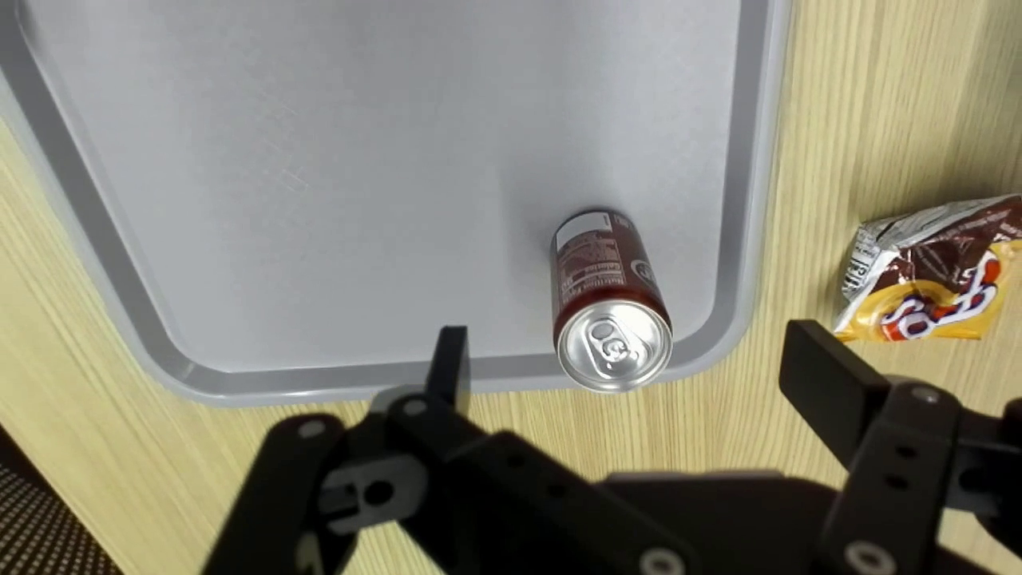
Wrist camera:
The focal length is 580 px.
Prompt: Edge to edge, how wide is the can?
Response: roughly 5.4 cm

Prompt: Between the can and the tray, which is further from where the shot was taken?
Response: the tray

